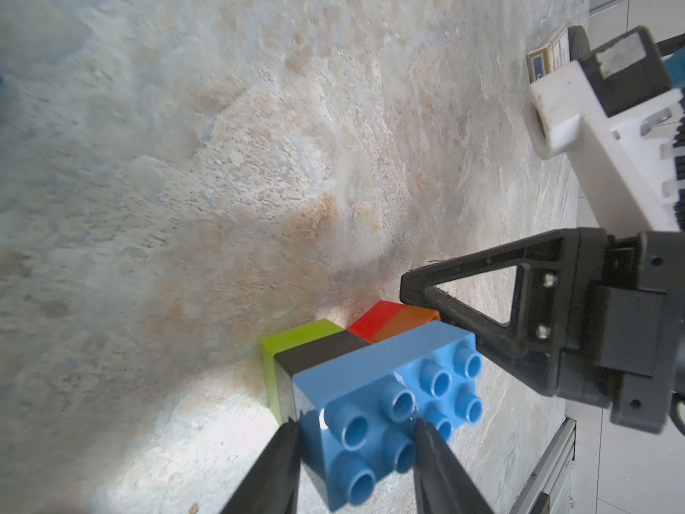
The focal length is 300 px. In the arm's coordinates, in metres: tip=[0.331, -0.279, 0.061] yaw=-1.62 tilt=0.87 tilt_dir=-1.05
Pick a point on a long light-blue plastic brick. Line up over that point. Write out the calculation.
Long light-blue plastic brick: at (363, 396)
Where the gripper would land: (359, 434)
Gap right in the image ≈ -0.010 m
Gap up in the image ≈ 0.019 m
Image right, in the arm's axes = (cos(yaw), sin(yaw)) = (cos(-1.62), sin(-1.62)) = (-0.049, -0.999)
Image up, in the arm's axes = (-sin(yaw), cos(yaw)) = (0.999, -0.049)
Move = gap right × image right + gap up × image up = -0.010 × (-0.049, -0.999) + 0.019 × (0.999, -0.049) = (0.019, 0.009) m
Goal = tip + move = (0.331, -0.279) + (0.019, 0.009) = (0.350, -0.270) m
Distance to move = √(0.019² + 0.009²) = 0.021 m
Lined up already (within 0.02 m)? 0.021 ≥ 0.02, so no
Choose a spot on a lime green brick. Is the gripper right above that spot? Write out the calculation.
Lime green brick: at (304, 335)
Where the gripper would land: (359, 434)
Gap right in the image ≈ 0.002 m
Gap up in the image ≈ 0.023 m
Image right, in the arm's axes = (cos(yaw), sin(yaw)) = (cos(-1.62), sin(-1.62)) = (-0.049, -0.999)
Image up, in the arm's axes = (-sin(yaw), cos(yaw)) = (0.999, -0.049)
Move = gap right × image right + gap up × image up = 0.002 × (-0.049, -0.999) + 0.023 × (0.999, -0.049) = (0.023, -0.003) m
Goal = tip + move = (0.331, -0.279) + (0.023, -0.003) = (0.354, -0.282) m
Distance to move = √(0.023² + (-0.003)²) = 0.023 m
Lined up (within 0.02 m)? 0.023 ≥ 0.02, so no
